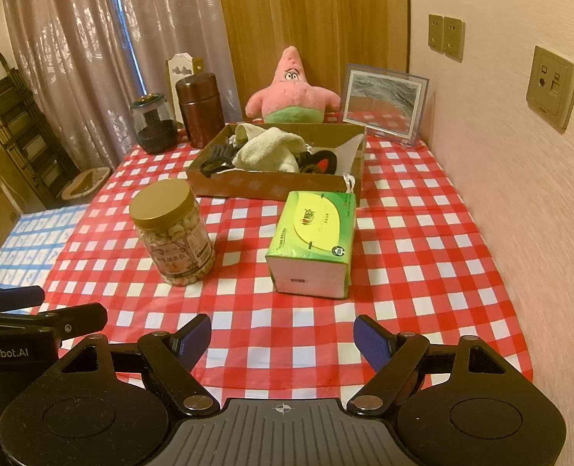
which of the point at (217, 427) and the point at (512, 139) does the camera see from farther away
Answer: the point at (512, 139)
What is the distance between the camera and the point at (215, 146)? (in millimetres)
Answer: Its depth is about 555 millimetres.
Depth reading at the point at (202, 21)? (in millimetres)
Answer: Its depth is about 1271 millimetres.
